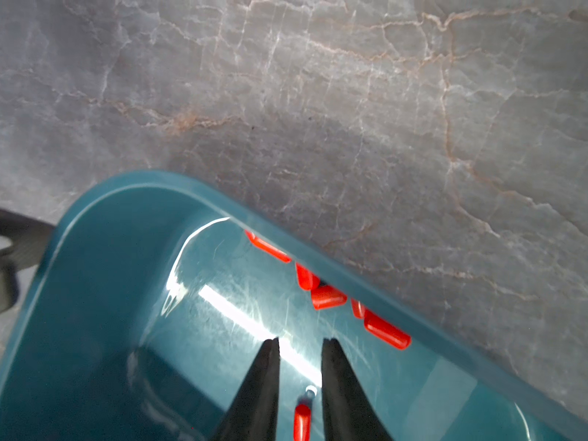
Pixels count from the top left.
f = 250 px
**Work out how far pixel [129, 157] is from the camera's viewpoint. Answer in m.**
0.159 m.

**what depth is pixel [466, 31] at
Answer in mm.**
122 mm.

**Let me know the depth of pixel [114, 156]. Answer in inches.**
6.4 in.

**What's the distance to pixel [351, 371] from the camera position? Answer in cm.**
7.9 cm.

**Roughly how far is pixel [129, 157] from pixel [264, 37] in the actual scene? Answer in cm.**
10.9 cm.

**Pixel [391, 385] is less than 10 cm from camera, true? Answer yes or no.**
No.

